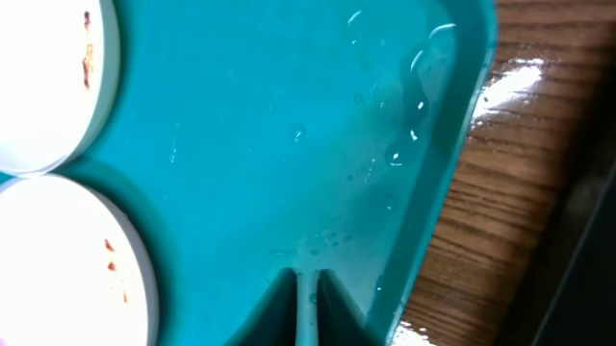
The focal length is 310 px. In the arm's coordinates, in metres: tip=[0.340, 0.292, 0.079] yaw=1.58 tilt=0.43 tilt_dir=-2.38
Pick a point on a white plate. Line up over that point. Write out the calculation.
White plate: pixel (80, 299)
Where the gripper would land: (351, 217)
Gap right in the image ≈ -0.210 m
Gap up in the image ≈ -0.084 m
Image right, in the arm's axes = (cos(yaw), sin(yaw)) = (cos(1.58), sin(1.58)) = (-0.009, 1.000)
Image up, in the arm's axes = (-sin(yaw), cos(yaw)) = (-1.000, -0.009)
Move = gap right · image right + gap up · image up = -0.210 · (-0.009, 1.000) + (-0.084) · (-1.000, -0.009) = (0.086, -0.209) m
Target = tip + move = (0.340, 0.292) + (0.086, -0.209) = (0.426, 0.083) m
Length of the move = √(0.086² + (-0.209)²) = 0.226 m
Lined up before the move (within 0.02 m)? 0.226 ≥ 0.02, so no
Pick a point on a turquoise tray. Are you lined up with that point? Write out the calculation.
Turquoise tray: pixel (270, 157)
Where the gripper would land: (351, 217)
Gap right in the image ≈ -0.050 m
Gap up in the image ≈ 0.032 m
Image right, in the arm's axes = (cos(yaw), sin(yaw)) = (cos(1.58), sin(1.58)) = (-0.009, 1.000)
Image up, in the arm's axes = (-sin(yaw), cos(yaw)) = (-1.000, -0.009)
Move = gap right · image right + gap up · image up = -0.050 · (-0.009, 1.000) + 0.032 · (-1.000, -0.009) = (-0.032, -0.050) m
Target = tip + move = (0.340, 0.292) + (-0.032, -0.050) = (0.308, 0.242) m
Length of the move = √((-0.032)² + (-0.050)²) = 0.059 m
Lined up (within 0.02 m)? 0.059 ≥ 0.02, so no
